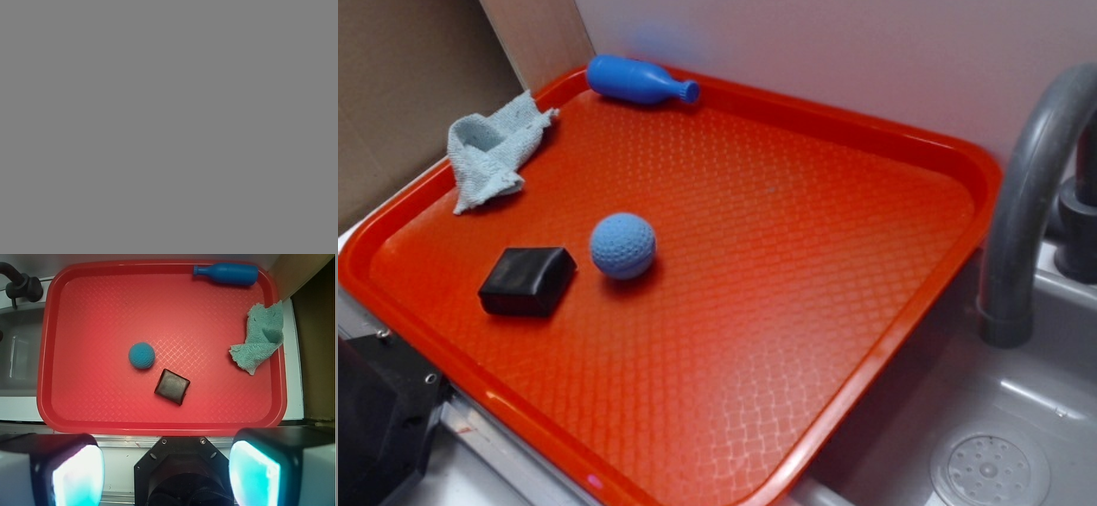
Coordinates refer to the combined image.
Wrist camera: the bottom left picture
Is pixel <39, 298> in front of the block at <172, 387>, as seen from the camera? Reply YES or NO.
NO.

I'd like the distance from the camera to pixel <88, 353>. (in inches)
Approximately 11.9 in.

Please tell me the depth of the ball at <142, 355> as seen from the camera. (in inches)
Somewhere near 10.4 in.

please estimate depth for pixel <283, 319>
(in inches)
Somewhere near 10.9 in.

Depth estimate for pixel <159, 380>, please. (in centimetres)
It's about 27.4 cm away.

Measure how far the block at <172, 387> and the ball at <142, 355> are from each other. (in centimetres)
roughly 6.7 cm

